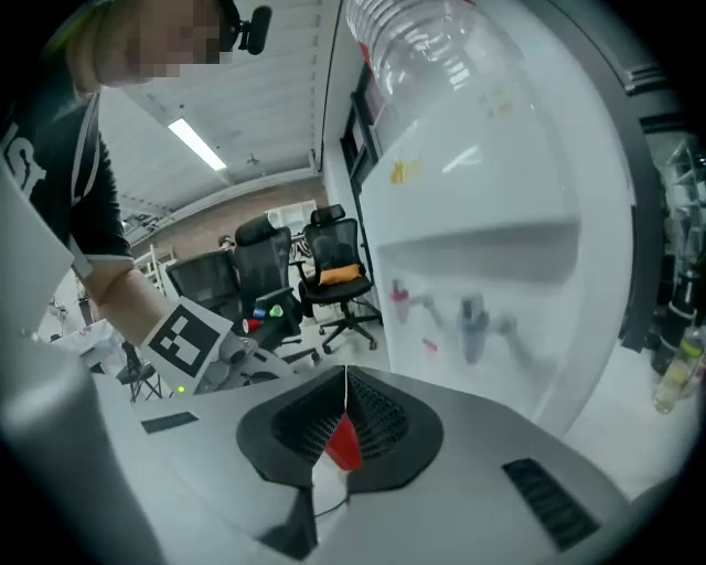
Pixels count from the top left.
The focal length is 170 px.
### Between pixel <220, 264> and pixel <359, 309>, which is further from where the shot was taken?
pixel <359, 309>

### Between pixel <320, 313> and pixel <233, 348>, which is further from where the shot was taken?
pixel <320, 313>

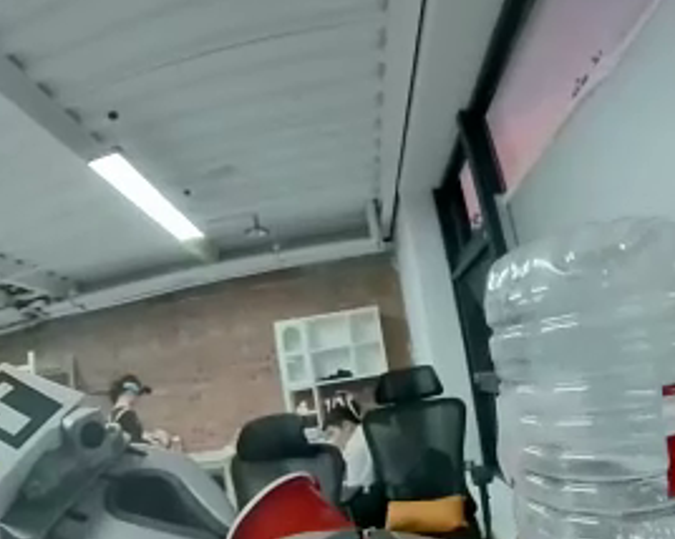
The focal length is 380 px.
### Between pixel <416, 122> and pixel <578, 426>, which is further from where the shot was taken?
pixel <416, 122>

### Between pixel <69, 39> and pixel <54, 217>, which is further from where the shot was taken?
pixel <54, 217>

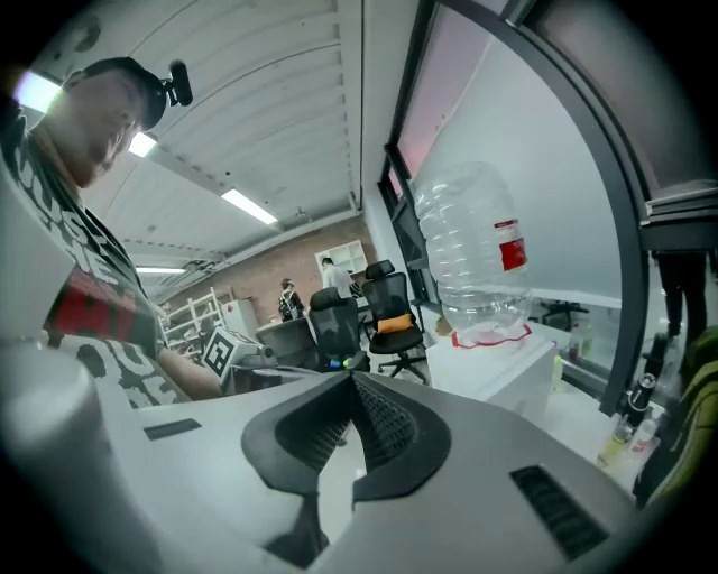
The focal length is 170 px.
### Between pixel <461, 178> and pixel <450, 150>, which is further from where the shot was taken?
pixel <450, 150>

### Between pixel <379, 325> and pixel <273, 260>, which is further from where the shot was taken?
pixel <273, 260>

